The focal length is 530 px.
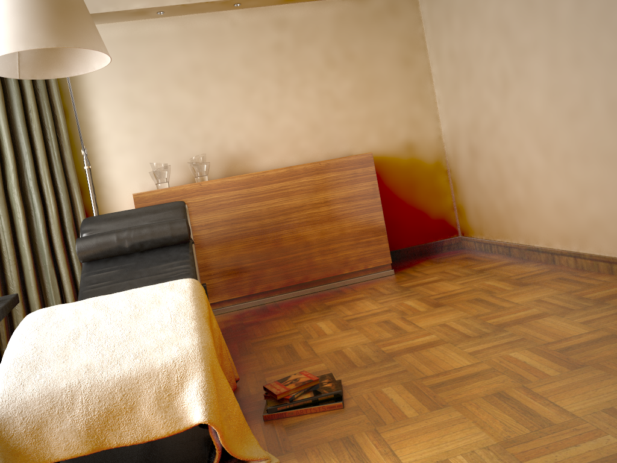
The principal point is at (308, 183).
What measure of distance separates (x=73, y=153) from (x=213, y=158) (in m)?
0.99

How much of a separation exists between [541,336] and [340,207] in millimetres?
1821

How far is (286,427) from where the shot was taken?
1.76 metres

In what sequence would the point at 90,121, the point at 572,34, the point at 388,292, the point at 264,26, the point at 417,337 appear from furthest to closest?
the point at 264,26 > the point at 90,121 > the point at 388,292 > the point at 572,34 > the point at 417,337

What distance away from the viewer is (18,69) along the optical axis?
2192mm

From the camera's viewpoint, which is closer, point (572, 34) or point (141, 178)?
point (572, 34)

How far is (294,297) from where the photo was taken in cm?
368

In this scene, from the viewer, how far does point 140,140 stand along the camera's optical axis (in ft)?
12.8

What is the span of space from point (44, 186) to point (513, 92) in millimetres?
3069

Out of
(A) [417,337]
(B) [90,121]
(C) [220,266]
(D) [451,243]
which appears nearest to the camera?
(A) [417,337]

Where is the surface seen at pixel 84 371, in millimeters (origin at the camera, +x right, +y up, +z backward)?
(-623, -524, -1482)

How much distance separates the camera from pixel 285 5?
4172 mm

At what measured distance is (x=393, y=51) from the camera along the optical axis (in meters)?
4.35

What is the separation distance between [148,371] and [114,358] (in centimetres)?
12

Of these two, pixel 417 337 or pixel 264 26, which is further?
pixel 264 26

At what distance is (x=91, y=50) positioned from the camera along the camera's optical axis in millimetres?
2253

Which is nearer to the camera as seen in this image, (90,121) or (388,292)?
(388,292)

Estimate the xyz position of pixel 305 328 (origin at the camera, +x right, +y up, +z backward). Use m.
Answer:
(-0.02, -0.78, -2.88)

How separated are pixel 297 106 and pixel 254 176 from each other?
82 centimetres

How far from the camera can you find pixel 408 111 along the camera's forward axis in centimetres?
436

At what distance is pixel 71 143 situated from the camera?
3.81 meters

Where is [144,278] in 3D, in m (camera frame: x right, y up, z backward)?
(-0.81, -0.47, -2.64)

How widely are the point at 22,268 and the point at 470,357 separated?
2.70 metres
